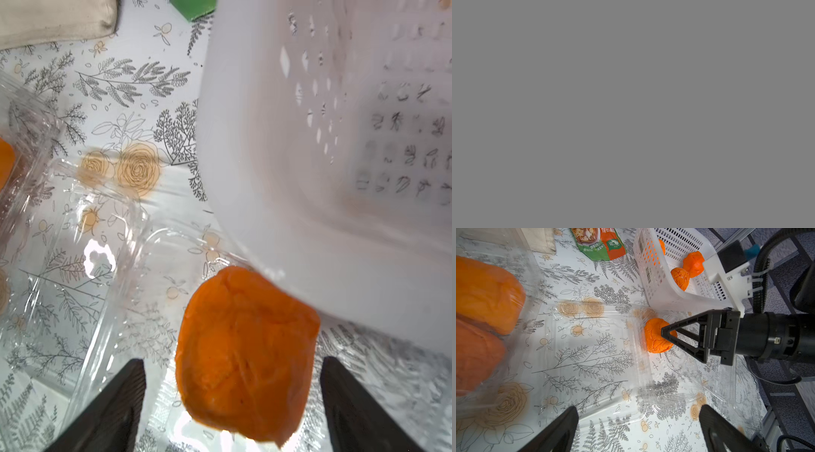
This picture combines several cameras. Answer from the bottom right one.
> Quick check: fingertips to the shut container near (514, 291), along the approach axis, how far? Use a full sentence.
Along the tool axis, the shut container near (514, 291) sits beyond the tool tip by 0.069 meters.
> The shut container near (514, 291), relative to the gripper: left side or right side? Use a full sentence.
In this image, the shut container near (514, 291) sits on the gripper's left.
